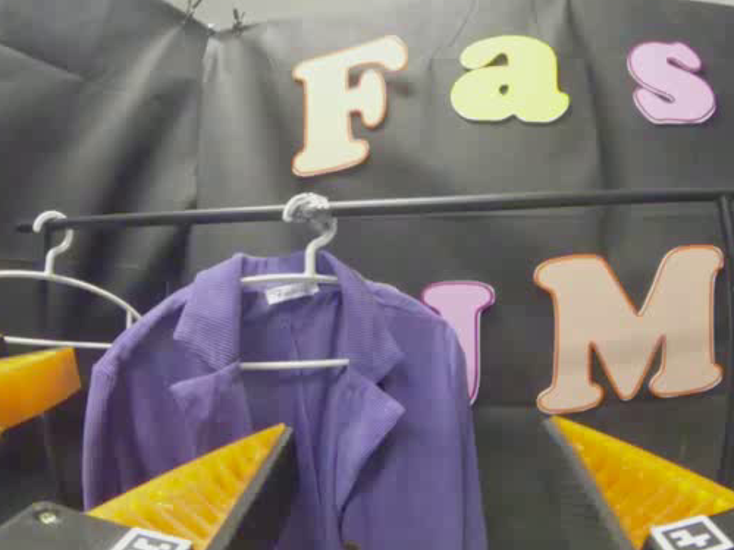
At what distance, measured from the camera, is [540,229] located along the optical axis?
2.765 feet

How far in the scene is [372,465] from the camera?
0.456 meters

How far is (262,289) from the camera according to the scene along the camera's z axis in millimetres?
460

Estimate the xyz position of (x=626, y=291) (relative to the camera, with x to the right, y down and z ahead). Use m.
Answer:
(0.471, 0.043, 0.770)

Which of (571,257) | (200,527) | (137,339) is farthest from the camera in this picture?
(571,257)

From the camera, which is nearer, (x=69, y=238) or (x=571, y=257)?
(x=69, y=238)

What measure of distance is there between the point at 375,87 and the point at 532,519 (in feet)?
3.544

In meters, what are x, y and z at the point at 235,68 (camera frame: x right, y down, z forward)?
(-0.372, -0.626, 1.135)

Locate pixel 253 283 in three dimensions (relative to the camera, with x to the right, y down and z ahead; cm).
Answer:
(-11.0, 1.1, 44.4)

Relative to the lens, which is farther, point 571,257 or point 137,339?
point 571,257

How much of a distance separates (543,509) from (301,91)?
1.155m

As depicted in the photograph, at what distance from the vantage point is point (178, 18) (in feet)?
3.495

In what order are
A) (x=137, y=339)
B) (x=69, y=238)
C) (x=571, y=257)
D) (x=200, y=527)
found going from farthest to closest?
(x=571, y=257) > (x=69, y=238) > (x=137, y=339) > (x=200, y=527)

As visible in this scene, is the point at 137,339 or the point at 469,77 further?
the point at 469,77

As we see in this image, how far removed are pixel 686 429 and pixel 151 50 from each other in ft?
4.946

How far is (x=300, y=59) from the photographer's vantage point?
1097 millimetres

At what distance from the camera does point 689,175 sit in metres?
0.778

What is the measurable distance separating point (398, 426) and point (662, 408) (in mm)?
545

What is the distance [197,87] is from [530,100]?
85.9 centimetres

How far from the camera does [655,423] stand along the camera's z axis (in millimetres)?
691

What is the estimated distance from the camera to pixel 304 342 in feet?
1.576

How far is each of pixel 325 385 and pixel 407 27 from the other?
1.020 metres

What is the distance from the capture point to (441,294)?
86.9cm
